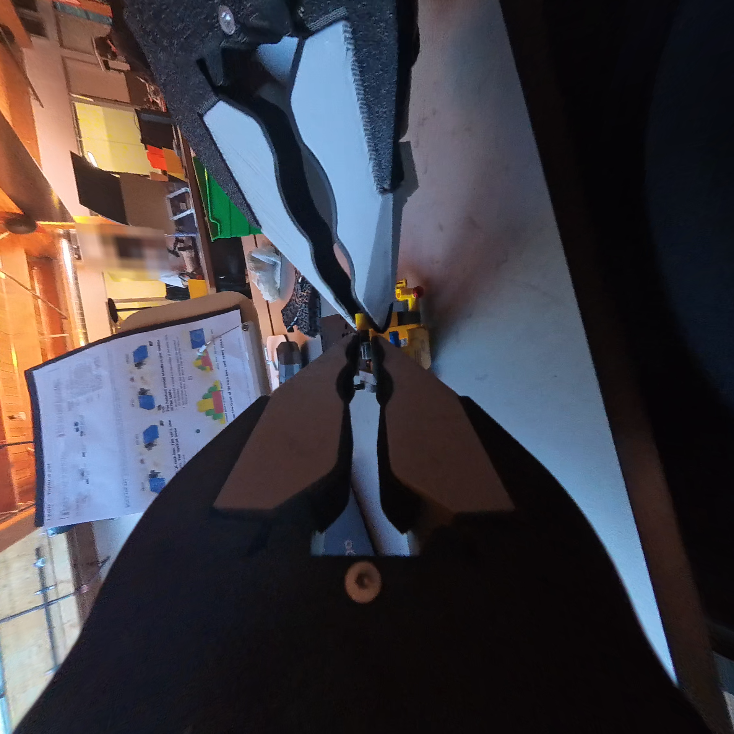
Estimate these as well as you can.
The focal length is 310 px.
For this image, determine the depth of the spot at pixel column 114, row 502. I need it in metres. roughly 0.49 meters
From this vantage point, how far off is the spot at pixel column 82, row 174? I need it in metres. roughly 1.51 meters
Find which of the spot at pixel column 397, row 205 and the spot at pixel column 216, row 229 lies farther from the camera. the spot at pixel column 216, row 229
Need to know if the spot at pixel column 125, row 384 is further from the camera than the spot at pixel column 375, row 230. yes
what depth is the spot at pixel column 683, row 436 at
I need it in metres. roughly 0.12 meters
